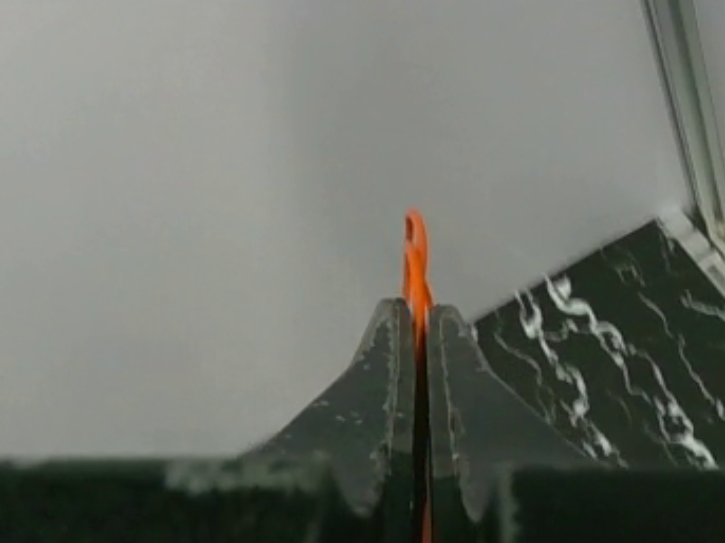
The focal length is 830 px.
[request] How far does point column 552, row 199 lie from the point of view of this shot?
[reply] 0.75m
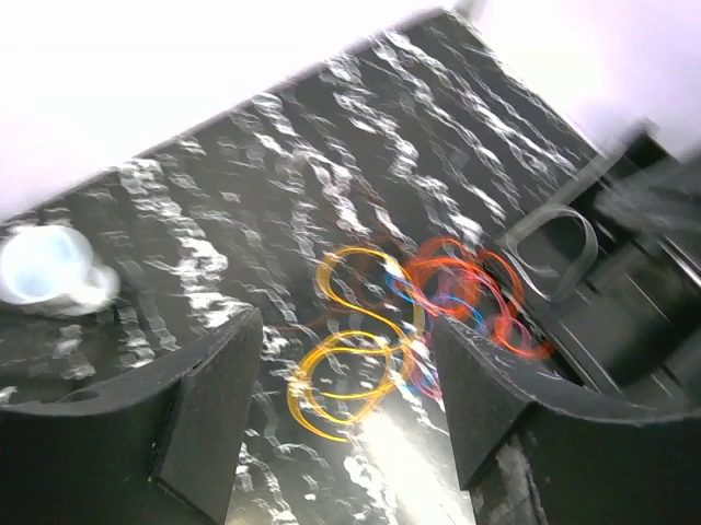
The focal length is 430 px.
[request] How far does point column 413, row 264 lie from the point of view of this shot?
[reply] 0.56m
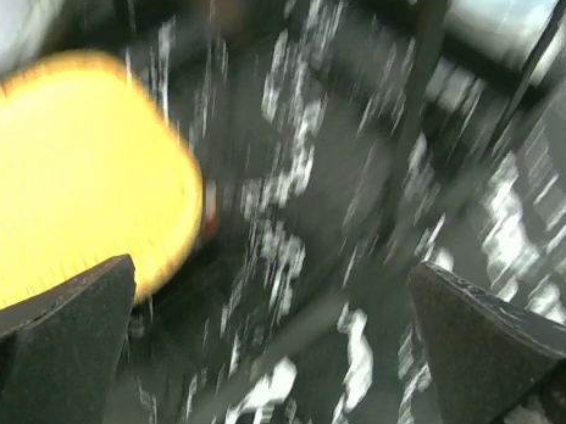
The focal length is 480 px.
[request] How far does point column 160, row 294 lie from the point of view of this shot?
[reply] 0.31m
